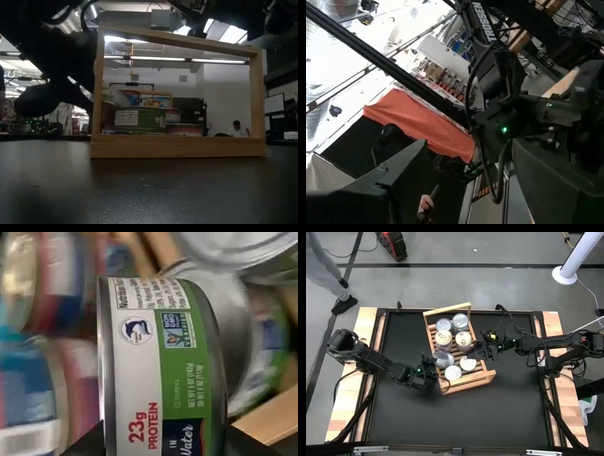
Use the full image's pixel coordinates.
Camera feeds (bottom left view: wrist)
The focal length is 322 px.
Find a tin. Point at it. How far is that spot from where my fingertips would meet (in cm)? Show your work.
Where the fingertips would meet: pixel (165, 432), depth ≈ 11.0 cm
Tin: pixel (157, 384), depth ≈ 8.3 cm
Forward = object depth − fingertip depth = 8.3 − 11.0 = -2.7 cm
Right of the fingertips ≈ -0.4 cm
Down from the fingertips ≈ -1.7 cm
Straight-line distance = √(forward² + right² + down²) = √((-2.7)² + (-0.4)² + (-1.7)²) = 3.2 cm
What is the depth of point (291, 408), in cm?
14.6
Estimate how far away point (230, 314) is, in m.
0.13
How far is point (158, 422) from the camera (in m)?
0.08
